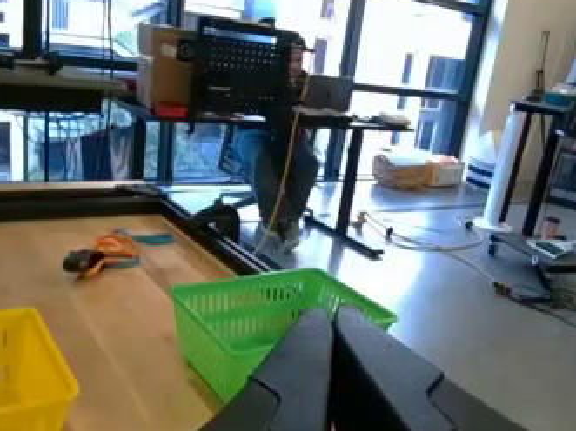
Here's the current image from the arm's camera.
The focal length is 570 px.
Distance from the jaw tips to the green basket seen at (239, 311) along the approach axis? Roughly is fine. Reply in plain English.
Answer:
13 inches more.
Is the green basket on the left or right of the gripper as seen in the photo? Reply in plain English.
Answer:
For the green basket, it's left.
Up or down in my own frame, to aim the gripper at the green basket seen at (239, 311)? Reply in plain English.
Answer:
It's down.
